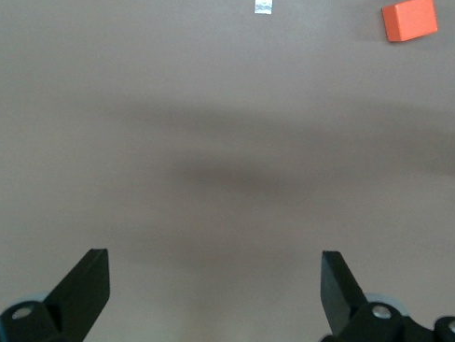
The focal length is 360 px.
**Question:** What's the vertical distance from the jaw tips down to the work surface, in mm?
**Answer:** 389

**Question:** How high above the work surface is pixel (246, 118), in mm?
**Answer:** 0

